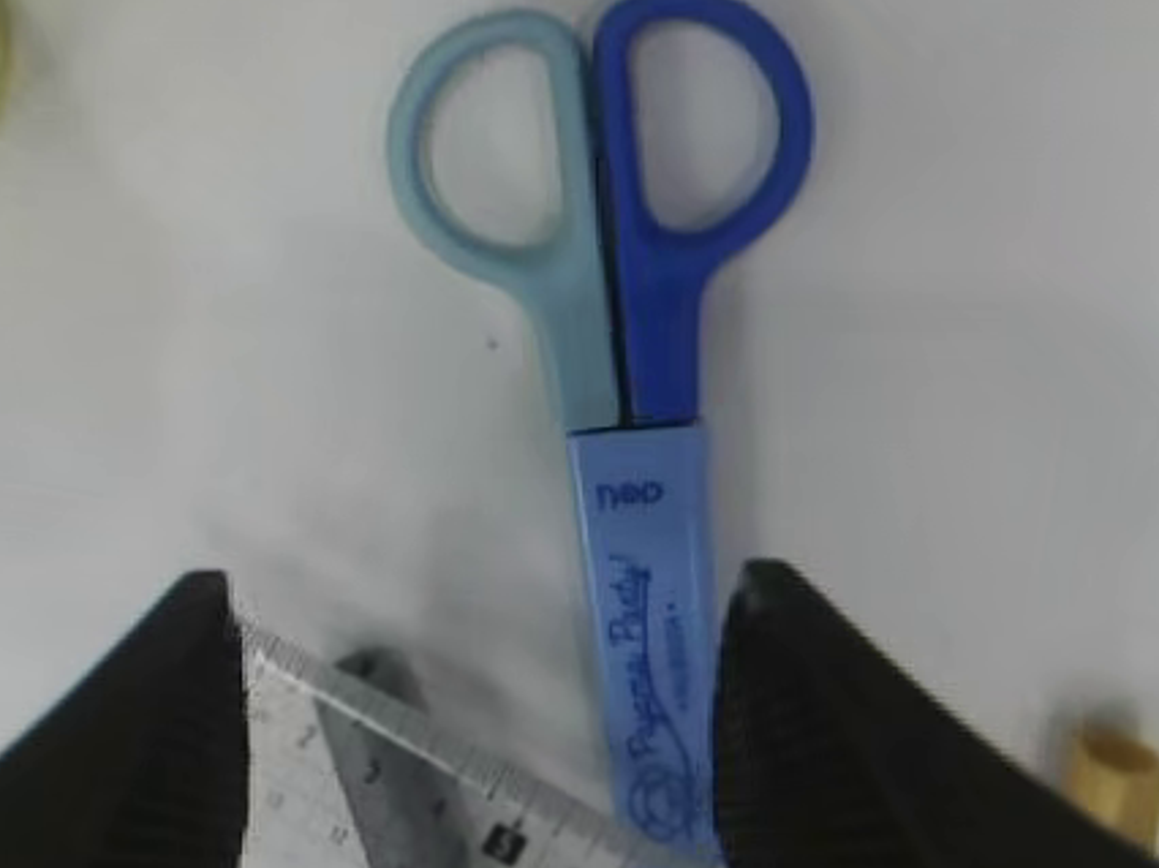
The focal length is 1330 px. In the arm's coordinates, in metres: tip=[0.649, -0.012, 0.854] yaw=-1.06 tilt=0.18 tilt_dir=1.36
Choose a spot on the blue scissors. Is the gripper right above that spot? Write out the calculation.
Blue scissors: at (618, 338)
Where the gripper would land: (527, 374)
Gap right in the picture ~ 0.011 m
Gap up in the picture ~ 0.006 m
Picture right, in the arm's axes = (cos(yaw), sin(yaw)) = (cos(-1.06), sin(-1.06)) = (0.489, -0.872)
Picture up, in the arm's axes = (-sin(yaw), cos(yaw)) = (0.872, 0.489)
Move = gap right * picture right + gap up * picture up = 0.011 * (0.489, -0.872) + 0.006 * (0.872, 0.489) = (0.011, -0.007) m
Target = tip + move = (0.649, -0.012) + (0.011, -0.007) = (0.660, -0.019) m
Length of the move = sqrt(0.011**2 + (-0.007)**2) = 0.013 m
Lined up (within 0.02 m)? 0.013 < 0.02, so yes
